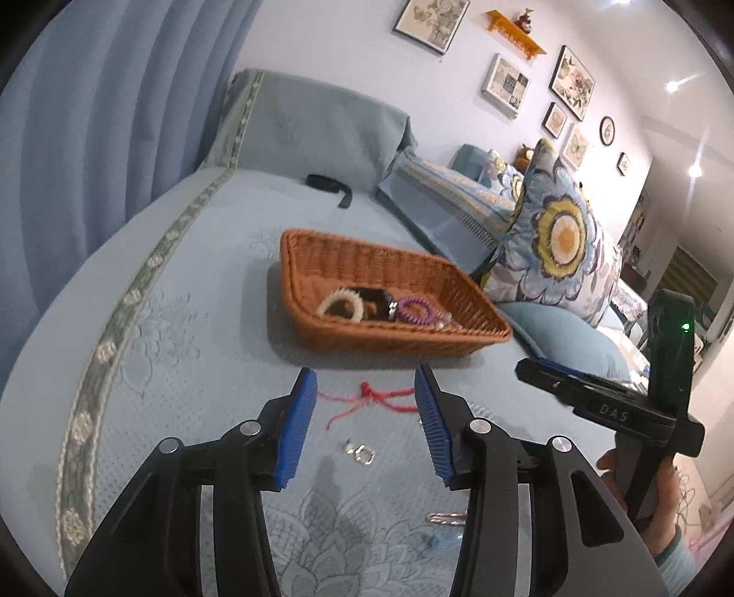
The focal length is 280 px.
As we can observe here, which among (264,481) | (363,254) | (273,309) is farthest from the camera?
(363,254)

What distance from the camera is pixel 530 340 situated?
19.02 inches

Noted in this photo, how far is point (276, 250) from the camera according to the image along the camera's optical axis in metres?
0.430

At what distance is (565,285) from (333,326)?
57.3 centimetres

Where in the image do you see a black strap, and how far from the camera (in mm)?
(330, 186), 998 mm

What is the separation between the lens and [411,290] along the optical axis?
0.447m

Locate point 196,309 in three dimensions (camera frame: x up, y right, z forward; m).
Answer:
(-0.006, -0.186, 0.268)

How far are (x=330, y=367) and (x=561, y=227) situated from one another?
1.743 ft

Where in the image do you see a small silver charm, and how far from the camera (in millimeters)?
(360,452), 207 millimeters

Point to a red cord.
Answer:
(367, 395)

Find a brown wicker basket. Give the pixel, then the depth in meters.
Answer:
[321, 342], 0.270 meters

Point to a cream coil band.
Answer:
(342,296)

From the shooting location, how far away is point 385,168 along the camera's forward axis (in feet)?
3.724

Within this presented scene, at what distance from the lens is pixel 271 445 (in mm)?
70

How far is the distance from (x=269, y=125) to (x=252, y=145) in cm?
10.8

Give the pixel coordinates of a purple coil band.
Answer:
[413, 310]

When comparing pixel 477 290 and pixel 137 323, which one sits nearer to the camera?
pixel 137 323

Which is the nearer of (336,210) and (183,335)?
(183,335)

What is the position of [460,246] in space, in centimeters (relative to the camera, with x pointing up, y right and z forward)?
(14.8, 24.2, 68.7)

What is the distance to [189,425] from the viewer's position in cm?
16.9

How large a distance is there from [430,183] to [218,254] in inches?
30.26

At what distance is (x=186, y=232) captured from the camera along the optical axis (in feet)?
1.284

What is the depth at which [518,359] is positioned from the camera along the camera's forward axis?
44.0 centimetres
